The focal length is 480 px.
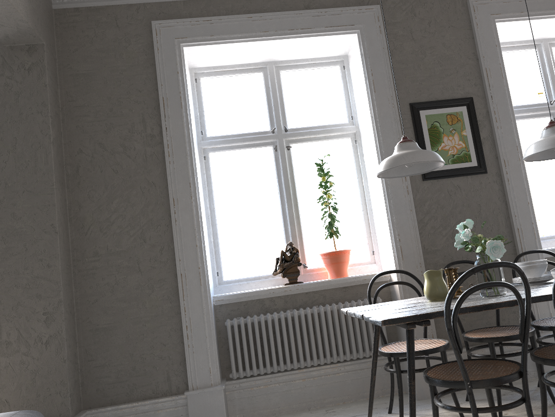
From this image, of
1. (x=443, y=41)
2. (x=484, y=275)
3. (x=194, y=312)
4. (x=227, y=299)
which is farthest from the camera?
(x=443, y=41)

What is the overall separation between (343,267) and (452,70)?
179 centimetres

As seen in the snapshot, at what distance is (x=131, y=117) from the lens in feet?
11.4

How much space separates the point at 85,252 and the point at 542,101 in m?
7.83

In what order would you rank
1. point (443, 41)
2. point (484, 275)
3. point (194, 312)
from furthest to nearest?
1. point (443, 41)
2. point (194, 312)
3. point (484, 275)

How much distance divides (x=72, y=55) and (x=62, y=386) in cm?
229

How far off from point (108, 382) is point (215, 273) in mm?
1052

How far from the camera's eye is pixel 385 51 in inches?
147

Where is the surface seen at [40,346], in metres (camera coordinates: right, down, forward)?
(-1.62, 0.86, 3.01)

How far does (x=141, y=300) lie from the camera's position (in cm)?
330

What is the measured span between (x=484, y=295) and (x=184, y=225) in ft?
6.61

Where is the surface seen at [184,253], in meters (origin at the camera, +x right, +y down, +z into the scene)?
(-0.79, 0.31, 3.35)

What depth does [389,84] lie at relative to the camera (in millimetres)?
3699

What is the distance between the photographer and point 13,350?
2.99 meters

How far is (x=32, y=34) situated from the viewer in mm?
3181

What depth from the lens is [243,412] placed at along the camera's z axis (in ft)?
11.3

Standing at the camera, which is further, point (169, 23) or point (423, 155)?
point (169, 23)

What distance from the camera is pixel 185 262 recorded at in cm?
334

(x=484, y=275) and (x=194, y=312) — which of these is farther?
(x=194, y=312)

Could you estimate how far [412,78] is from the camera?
3.76 metres

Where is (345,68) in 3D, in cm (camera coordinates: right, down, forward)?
(41, -120, 412)

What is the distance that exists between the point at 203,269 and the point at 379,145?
159 centimetres
